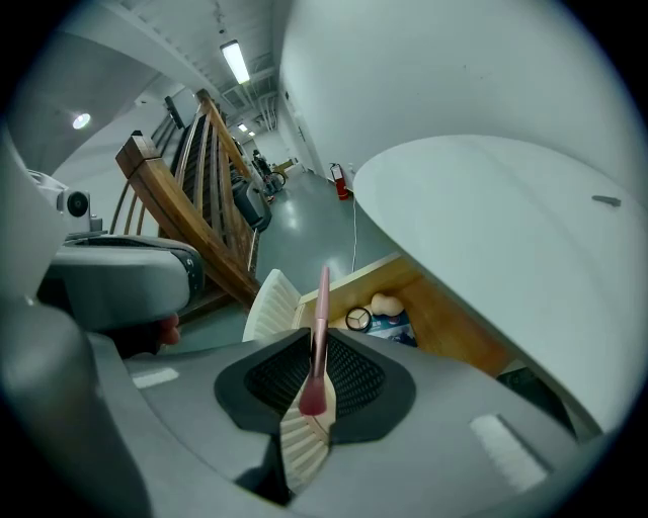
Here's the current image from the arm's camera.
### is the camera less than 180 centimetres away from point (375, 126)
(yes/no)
Yes.

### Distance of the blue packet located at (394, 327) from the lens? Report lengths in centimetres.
24.4

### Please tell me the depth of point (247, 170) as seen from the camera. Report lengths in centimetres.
220.5

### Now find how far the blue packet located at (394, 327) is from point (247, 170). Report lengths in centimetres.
286.2

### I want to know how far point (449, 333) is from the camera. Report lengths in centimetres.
20.3

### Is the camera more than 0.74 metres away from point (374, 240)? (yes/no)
Yes.

